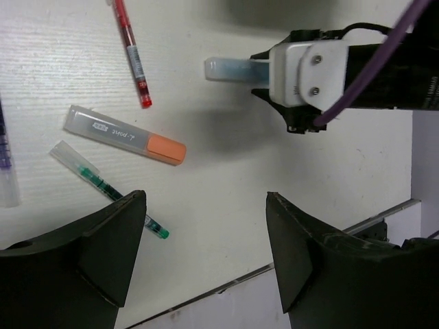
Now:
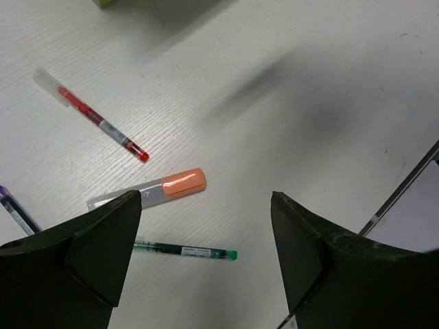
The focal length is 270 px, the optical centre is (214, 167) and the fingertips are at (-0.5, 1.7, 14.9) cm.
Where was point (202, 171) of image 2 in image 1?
[186, 150]
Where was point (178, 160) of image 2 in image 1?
[170, 127]
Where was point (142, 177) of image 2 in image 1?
[132, 119]
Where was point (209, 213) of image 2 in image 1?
[167, 187]
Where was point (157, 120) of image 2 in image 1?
[176, 82]
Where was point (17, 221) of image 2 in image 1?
out of view
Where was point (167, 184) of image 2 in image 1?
[152, 141]
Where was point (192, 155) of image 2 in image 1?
[183, 131]
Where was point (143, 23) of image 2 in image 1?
out of view
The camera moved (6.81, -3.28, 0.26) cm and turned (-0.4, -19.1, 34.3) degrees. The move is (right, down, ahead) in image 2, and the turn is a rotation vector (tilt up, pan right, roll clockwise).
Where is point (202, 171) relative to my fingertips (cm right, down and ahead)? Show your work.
In image 1: (186, 150)
Lens distortion: small
Without the rotation = (186, 150) rotated by (0.4, 19.1, -34.3) degrees = (266, 140)
Disparity in x = 266 - 202 = 64 px
Pixels from centre = 266 - 214 = 52 px
Depth = (focal length × move right - pixels from centre × move ahead) / disparity = (270 × 6.81 - 52 × 0.26) / 64 = (1838.7 - 13.52) / 64 = 1825.18 / 64 = 28.5 cm
Right of the camera = (x - centre x) × depth / focal length = (202 - 214) × 28.5 / 270 = -1.3 cm
Down from the camera = (y - centre y) × depth / focal length = (171 - 167) × 28.5 / 270 = 0.4 cm
Offset = (right, down, depth) - fingertips = (-1.3, 0.4, 28.5) - (-0.5, 1.7, 14.9) = (-0.8, -1.3, 13.6) cm
Is that point where the fingertips would close? no
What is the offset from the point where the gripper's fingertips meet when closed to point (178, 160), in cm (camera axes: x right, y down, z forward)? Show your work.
In image 1: (170, 127)
Lens distortion: small
Without the rotation = (170, 127) rotated by (0.4, 19.1, -34.3) degrees = (240, 131)
Disparity in x = 240 - 178 = 62 px
Pixels from centre = 240 - 214 = 26 px
Depth = (focal length × move right - pixels from centre × move ahead) / disparity = (270 × 6.81 - 26 × 0.26) / 62 = (1838.7 - 6.76) / 62 = 1831.94 / 62 = 29.5 cm
Right of the camera = (x - centre x) × depth / focal length = (178 - 214) × 29.5 / 270 = -3.9 cm
Down from the camera = (y - centre y) × depth / focal length = (160 - 167) × 29.5 / 270 = -0.8 cm
Offset = (right, down, depth) - fingertips = (-3.9, -0.8, 29.5) - (-0.5, 1.7, 14.9) = (-3.4, -2.5, 14.6) cm
Is that point where the fingertips would close? no
